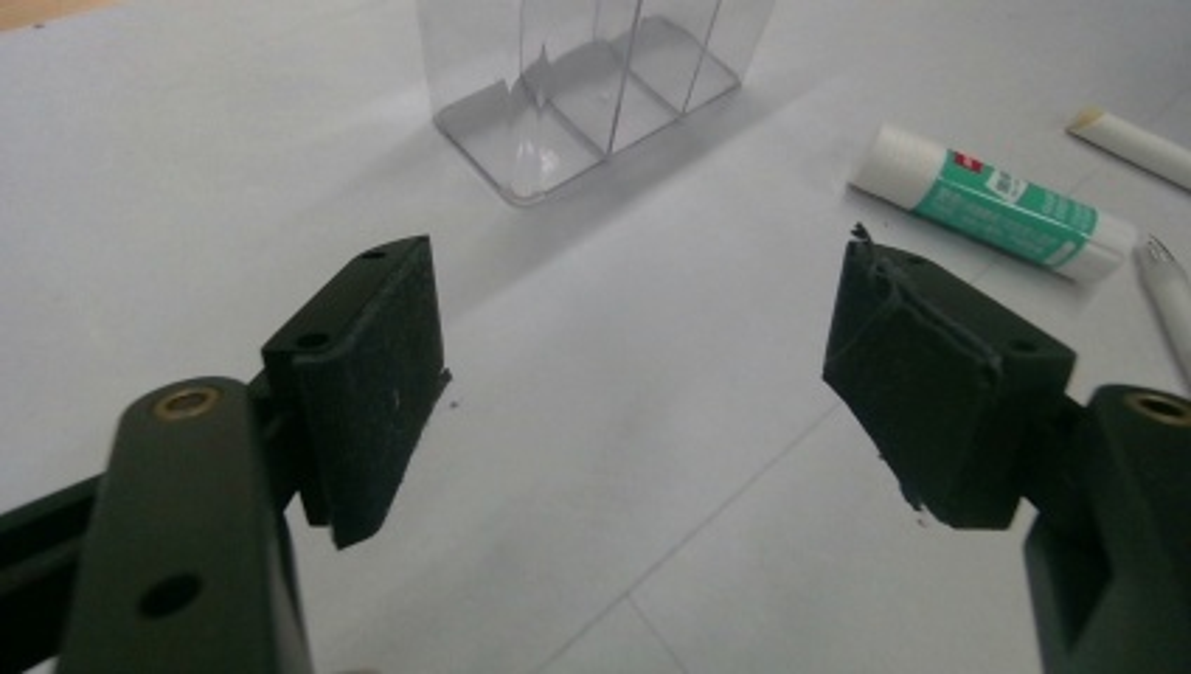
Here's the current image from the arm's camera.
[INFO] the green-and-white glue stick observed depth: 21.9 cm
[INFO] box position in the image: x=605, y=85
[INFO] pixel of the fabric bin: Not in view
